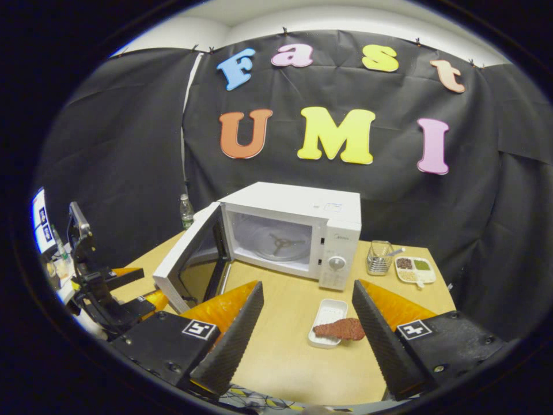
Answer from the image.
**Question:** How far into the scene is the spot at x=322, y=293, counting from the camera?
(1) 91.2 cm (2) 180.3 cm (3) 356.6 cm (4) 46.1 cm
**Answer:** (4)

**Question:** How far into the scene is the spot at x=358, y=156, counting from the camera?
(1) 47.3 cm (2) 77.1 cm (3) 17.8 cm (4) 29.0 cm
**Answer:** (2)

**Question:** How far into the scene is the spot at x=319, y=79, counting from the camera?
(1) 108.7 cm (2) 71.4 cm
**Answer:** (2)

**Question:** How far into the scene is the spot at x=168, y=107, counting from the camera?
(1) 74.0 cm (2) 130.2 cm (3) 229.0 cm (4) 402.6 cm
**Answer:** (1)

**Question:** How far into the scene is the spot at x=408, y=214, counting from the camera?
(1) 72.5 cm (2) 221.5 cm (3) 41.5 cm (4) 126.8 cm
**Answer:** (1)

